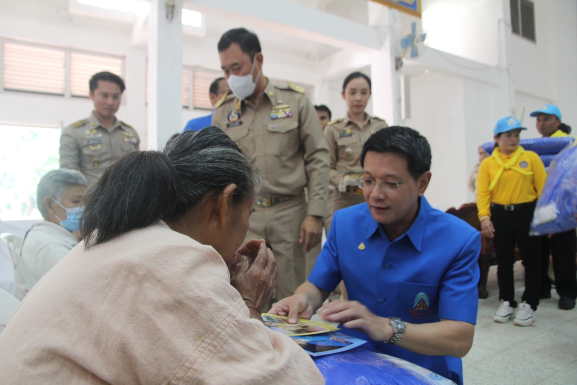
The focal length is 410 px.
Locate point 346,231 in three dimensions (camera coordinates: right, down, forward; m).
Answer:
(0.21, 0.14, 1.50)

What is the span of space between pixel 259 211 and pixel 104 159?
1827mm

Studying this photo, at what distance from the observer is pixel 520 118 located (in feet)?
30.8

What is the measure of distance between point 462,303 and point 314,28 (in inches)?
209

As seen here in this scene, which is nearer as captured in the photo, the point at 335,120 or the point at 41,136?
the point at 335,120

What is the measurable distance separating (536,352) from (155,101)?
159 inches

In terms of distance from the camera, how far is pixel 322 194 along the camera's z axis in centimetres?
243

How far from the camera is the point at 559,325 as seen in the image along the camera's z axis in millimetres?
3020

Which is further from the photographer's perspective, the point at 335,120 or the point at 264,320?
the point at 335,120

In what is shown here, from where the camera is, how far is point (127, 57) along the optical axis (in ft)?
22.8

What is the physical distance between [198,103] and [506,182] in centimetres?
615

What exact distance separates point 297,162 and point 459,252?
55.7 inches

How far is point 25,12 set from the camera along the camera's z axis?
623 centimetres

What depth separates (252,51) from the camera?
8.09 feet

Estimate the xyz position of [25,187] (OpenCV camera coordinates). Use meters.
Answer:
(-3.99, -0.07, 6.27)

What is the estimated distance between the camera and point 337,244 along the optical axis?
152cm

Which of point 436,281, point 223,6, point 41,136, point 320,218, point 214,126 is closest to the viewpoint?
point 214,126

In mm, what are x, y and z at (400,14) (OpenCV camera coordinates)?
(1874, -2978, 6938)

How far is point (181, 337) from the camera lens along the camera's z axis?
0.63m

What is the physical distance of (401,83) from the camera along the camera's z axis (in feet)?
22.2

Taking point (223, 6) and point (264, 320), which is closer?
point (264, 320)

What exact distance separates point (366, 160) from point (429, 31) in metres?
9.54

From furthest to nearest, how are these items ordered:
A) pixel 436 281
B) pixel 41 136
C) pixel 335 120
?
pixel 41 136, pixel 335 120, pixel 436 281
